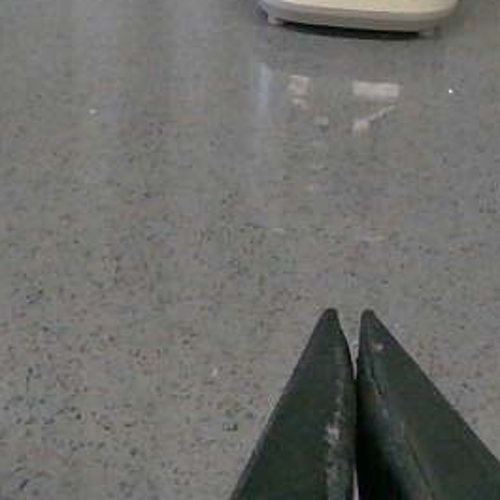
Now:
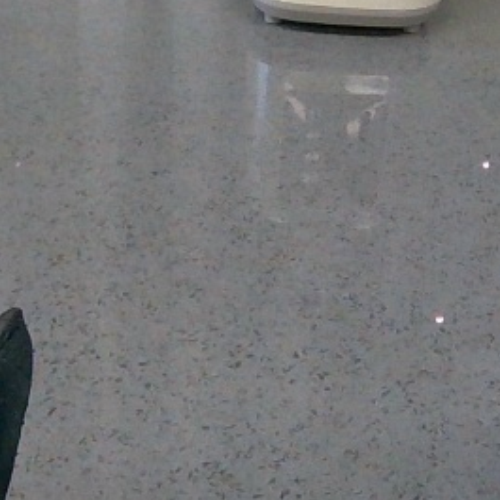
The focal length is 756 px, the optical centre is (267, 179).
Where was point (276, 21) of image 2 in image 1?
[281, 23]
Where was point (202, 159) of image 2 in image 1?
[199, 178]
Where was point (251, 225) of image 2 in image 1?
[252, 257]
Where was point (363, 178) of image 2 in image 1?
[374, 202]
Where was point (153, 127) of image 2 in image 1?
[147, 141]
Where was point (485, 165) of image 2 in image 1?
out of view
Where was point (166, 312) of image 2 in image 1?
[157, 362]
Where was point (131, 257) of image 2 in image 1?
[118, 294]
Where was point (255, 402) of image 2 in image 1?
hidden
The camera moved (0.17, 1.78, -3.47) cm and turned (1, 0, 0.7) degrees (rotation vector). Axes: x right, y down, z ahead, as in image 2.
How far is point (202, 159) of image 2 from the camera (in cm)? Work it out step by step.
Match in image 1: (199, 178)
Lens distortion: small
Corrected for the turn = (199, 178) rotated by (-1, 0, -0.7) degrees = (199, 192)
Disparity in y = 192 − 159 = 33 px
Pixels from centre = 192 − 179 = 13 px
Depth = (focal length × move down − pixels from centre × move ahead) ÷ disparity = (756 × 1.78 − 13 × (-3.47)) ÷ 33 = (1345.68 − (-45.11)) ÷ 33 = 1390.79 ÷ 33 = 42.1 cm
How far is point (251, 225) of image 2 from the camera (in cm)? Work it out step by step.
Match in image 1: (252, 257)
Lens distortion: small
Corrected for the turn = (252, 257) rotated by (-1, 0, -0.7) degrees = (253, 271)
Disparity in y = 271 − 225 = 46 px
Pixels from centre = 271 − 179 = 92 px
Depth = (focal length × move down − pixels from centre × move ahead) ÷ disparity = (756 × 1.78 − 92 × (-3.47)) ÷ 46 = (1345.68 − (-319.24)) ÷ 46 = 1664.92 ÷ 46 = 36.2 cm
